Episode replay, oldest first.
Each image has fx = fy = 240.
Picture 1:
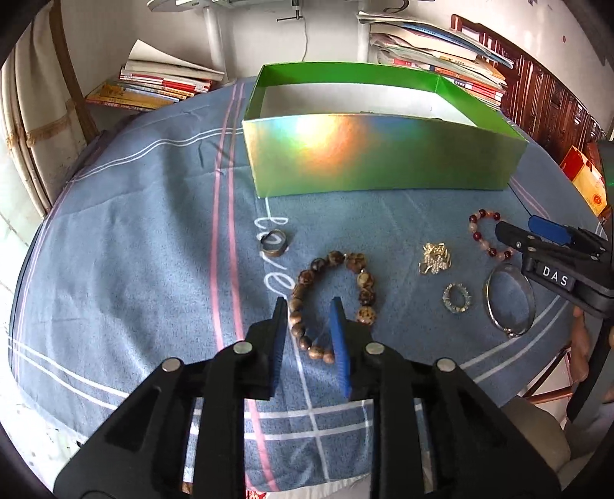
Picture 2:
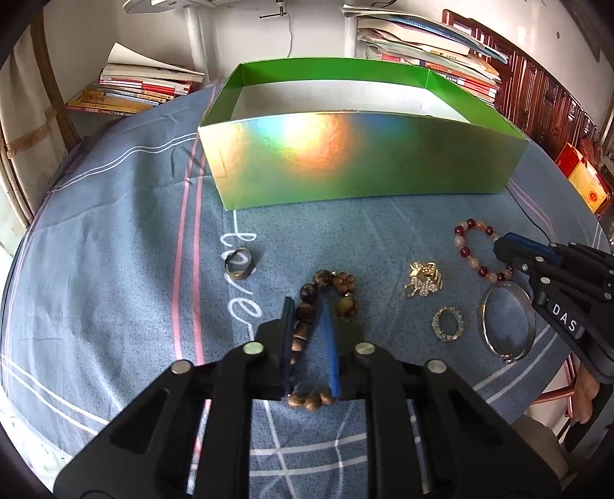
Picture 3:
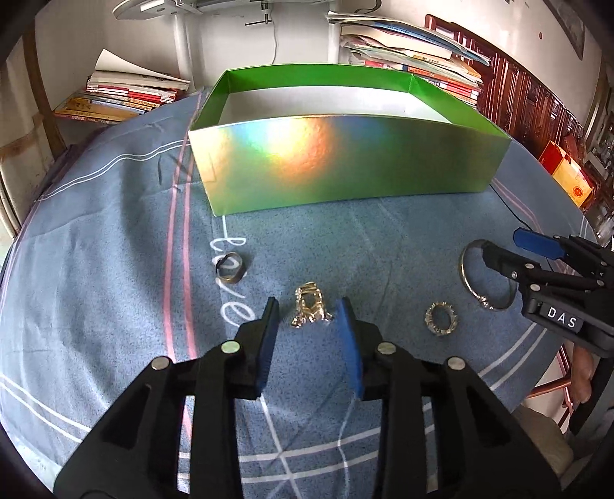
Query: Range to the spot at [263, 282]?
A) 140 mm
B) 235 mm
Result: A)
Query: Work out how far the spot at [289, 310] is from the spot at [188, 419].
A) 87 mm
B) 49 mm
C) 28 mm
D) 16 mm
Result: A)
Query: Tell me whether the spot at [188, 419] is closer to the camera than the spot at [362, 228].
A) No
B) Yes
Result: B)
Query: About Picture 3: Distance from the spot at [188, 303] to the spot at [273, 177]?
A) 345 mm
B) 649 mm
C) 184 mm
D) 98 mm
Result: D)
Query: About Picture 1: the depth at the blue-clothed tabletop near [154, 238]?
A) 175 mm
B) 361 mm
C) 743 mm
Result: A)
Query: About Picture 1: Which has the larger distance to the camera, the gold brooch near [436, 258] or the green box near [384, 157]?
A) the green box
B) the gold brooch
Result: A)
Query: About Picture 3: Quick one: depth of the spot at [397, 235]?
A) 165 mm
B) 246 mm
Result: A)
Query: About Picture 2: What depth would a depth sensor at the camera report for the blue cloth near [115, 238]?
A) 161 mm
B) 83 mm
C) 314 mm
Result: A)
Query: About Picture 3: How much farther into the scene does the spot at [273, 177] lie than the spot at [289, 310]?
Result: 22 mm
